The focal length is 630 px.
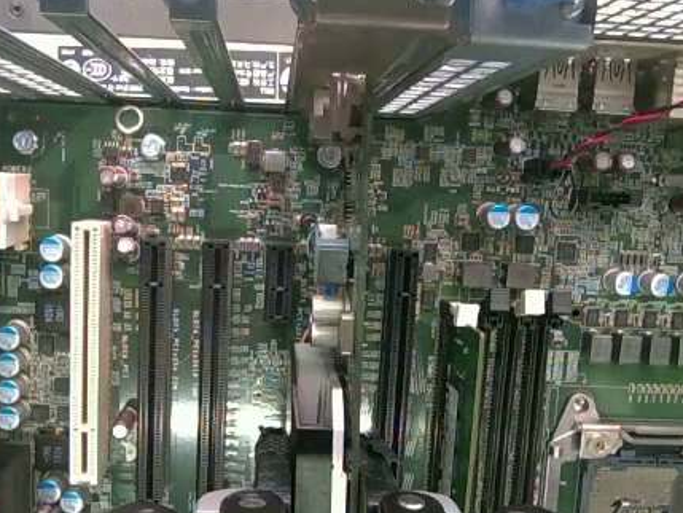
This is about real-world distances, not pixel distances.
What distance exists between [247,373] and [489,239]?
9.4cm

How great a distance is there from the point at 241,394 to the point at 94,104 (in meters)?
0.109

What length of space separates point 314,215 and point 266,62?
7.9 cm

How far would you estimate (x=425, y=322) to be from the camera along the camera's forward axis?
0.218 metres

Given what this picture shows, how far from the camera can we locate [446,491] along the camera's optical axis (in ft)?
0.725

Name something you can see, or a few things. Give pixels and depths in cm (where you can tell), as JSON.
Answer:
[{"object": "motherboard", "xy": [546, 266], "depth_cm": 22.1}, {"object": "gpu", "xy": [322, 424]}, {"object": "processor socket", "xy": [651, 481], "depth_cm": 23.2}]

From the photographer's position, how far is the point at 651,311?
0.740 feet

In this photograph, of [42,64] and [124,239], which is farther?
[124,239]

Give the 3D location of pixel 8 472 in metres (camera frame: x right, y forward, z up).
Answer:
(-0.106, 0.191, -0.069)

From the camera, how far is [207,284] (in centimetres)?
20.8

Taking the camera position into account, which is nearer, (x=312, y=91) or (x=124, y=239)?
(x=312, y=91)

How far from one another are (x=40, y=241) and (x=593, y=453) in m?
0.204

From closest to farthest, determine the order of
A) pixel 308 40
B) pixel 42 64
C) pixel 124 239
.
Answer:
pixel 308 40 → pixel 42 64 → pixel 124 239

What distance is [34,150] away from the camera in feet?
0.649

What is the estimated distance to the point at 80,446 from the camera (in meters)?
0.197

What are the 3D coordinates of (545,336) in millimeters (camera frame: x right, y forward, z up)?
(69, 219, -27)

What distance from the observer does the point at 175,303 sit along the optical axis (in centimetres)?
20.8

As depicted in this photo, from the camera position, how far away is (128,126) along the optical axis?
0.201 meters
